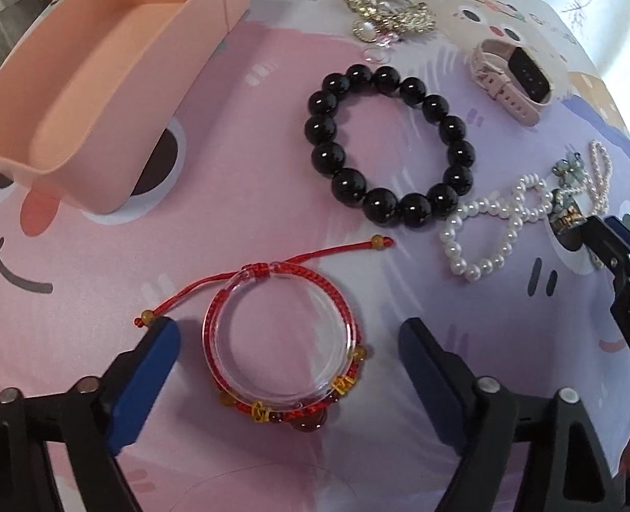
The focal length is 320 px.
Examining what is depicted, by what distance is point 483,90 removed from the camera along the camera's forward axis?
16.7 cm

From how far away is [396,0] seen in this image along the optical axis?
18.0 cm

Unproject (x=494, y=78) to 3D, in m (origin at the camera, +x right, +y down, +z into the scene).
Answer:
(0.117, -0.109, 0.152)

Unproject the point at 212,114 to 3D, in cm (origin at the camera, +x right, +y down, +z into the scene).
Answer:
(-5.3, -7.3, 14.5)

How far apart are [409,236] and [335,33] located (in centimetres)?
14.2

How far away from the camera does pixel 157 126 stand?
132mm

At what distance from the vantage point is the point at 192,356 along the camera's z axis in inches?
4.62

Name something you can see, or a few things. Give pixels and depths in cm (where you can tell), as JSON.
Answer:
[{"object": "pink watch", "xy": [510, 79]}, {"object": "clear ring", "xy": [283, 351]}, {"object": "black bead bracelet", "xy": [391, 146]}, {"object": "necklace", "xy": [497, 226]}, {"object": "empty pink box", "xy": [104, 78], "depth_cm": 14.5}, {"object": "silver brooch", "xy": [383, 11], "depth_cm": 17.5}]

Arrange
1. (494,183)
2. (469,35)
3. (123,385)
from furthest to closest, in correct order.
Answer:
(469,35) > (494,183) > (123,385)

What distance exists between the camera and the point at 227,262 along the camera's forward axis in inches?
5.03

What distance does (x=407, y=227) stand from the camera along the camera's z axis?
13.8 cm

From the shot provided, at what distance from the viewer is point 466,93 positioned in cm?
16.4

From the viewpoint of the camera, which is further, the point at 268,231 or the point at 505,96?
the point at 505,96

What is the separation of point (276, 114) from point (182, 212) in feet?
0.222

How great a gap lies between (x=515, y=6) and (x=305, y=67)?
0.992 ft

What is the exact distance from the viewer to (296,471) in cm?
10.9

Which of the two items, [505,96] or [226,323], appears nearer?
[226,323]

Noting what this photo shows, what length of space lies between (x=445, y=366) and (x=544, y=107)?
7.24 inches
